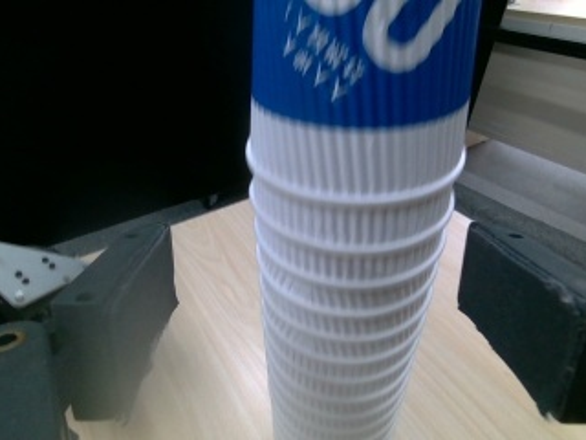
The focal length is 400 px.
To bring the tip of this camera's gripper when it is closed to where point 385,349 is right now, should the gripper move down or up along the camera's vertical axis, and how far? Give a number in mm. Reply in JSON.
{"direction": "down", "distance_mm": 45}

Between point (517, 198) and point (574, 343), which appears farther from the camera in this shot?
point (517, 198)

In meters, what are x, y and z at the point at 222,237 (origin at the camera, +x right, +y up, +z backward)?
(-0.102, -0.025, -0.571)

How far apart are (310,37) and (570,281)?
0.263 ft

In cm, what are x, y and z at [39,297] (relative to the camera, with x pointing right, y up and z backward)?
(-17.9, -5.5, -27.4)

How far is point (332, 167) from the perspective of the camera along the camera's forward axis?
0.385 ft

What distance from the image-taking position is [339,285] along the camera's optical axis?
0.452 feet

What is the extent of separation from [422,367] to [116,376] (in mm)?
382

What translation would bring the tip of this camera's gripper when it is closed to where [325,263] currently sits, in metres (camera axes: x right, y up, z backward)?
(0.005, -0.008, -0.022)

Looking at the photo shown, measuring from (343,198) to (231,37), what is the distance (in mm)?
1249

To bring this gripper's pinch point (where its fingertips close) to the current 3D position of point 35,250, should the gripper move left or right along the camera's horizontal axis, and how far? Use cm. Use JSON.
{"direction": "left", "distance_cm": 19.5}

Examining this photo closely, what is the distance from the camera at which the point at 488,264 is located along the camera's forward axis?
89 millimetres

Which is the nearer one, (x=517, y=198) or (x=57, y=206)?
(x=57, y=206)

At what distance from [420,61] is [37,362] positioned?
0.105 meters

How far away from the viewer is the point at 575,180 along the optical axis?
1.885m

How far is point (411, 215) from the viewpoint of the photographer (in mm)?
125

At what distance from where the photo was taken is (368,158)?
0.114 m

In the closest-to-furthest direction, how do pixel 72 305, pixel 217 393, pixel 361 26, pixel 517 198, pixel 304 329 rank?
pixel 72 305 → pixel 361 26 → pixel 304 329 → pixel 217 393 → pixel 517 198

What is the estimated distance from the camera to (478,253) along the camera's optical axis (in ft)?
0.302

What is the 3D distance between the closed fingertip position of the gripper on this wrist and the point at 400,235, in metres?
0.032

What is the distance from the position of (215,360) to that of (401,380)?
0.269 meters

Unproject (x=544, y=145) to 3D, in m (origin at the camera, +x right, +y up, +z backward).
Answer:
(0.975, 0.288, -1.561)

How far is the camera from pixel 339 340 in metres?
0.155

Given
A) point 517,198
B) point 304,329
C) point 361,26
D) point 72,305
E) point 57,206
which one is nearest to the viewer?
point 72,305

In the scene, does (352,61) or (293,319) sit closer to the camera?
(352,61)

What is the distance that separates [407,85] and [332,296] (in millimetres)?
74

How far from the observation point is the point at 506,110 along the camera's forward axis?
164.4cm
